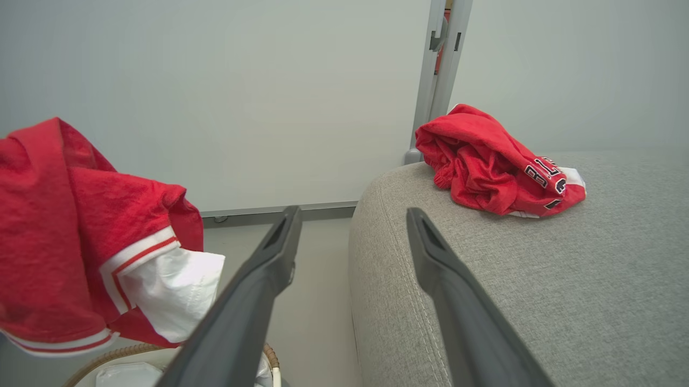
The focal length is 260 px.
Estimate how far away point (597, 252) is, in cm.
22.9
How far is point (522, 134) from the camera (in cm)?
69.1
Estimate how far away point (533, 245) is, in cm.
24.4
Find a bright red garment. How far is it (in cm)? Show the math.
Location: (501, 180)
Edge pixels: (421, 126), (558, 213)
Span in the image = sqrt((558 - 421)^2 + (213 - 126)^2) = 162 px
Actual span ≈ 17.0 cm
Depth = focal length * actual span / span in the image = 260 * 17.0 / 162 = 27.3 cm
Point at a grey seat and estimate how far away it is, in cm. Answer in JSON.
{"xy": [579, 270], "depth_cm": 21.7}
